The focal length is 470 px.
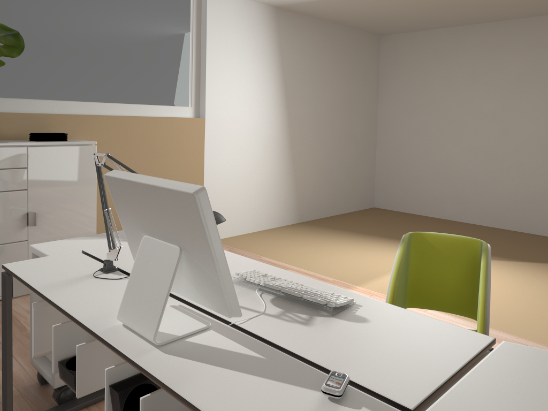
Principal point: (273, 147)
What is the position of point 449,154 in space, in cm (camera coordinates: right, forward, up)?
(240, 646, -11)

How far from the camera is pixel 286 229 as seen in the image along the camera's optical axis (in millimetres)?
5639

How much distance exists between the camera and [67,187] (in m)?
3.53

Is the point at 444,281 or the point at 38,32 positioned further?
the point at 38,32

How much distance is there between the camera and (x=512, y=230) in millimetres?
5909

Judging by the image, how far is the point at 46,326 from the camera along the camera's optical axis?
5.39 feet

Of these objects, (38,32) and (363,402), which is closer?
(363,402)

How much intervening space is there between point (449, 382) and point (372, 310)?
406 millimetres

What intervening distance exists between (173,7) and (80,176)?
78.5 inches

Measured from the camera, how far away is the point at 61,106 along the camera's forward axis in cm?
392

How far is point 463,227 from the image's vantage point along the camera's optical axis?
6.01 m

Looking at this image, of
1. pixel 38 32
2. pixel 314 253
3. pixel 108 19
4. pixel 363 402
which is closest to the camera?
pixel 363 402

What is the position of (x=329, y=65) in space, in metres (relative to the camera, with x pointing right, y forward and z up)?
(0.75, 6.32, 1.10)

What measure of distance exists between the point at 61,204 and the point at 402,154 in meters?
4.90

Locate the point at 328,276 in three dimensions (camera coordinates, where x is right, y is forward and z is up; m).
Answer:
(0.46, 3.96, -1.09)

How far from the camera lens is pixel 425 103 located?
21.9ft

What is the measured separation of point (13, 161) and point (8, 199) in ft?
0.86

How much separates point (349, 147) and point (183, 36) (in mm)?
3040

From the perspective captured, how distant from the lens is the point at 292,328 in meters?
1.35

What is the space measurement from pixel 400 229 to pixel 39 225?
4.08 metres

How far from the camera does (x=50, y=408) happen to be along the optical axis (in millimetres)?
2031

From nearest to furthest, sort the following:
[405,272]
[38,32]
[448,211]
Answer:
[405,272], [38,32], [448,211]

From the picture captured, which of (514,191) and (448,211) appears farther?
(448,211)
